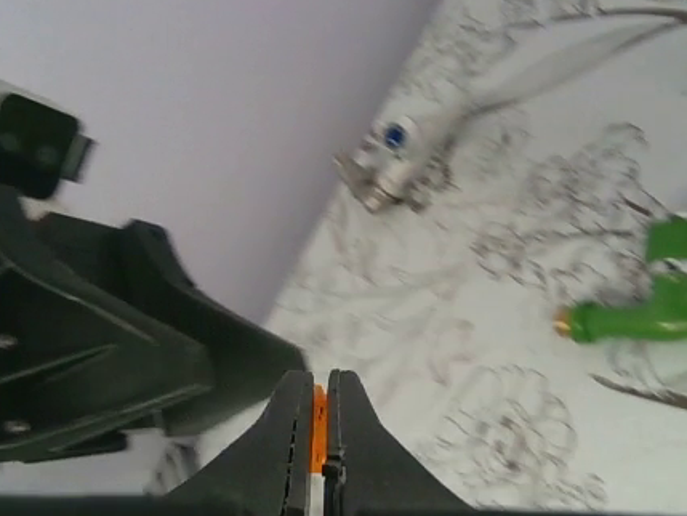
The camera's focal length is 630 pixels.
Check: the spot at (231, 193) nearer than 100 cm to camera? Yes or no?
yes
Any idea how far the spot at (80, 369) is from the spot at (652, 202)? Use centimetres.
34.6 cm
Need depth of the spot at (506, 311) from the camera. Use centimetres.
Looks like 45.1 cm.
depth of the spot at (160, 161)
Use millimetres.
658 mm or so.
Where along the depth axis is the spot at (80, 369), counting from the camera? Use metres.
I'd say 0.198 m.
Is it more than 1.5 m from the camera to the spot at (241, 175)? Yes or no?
no
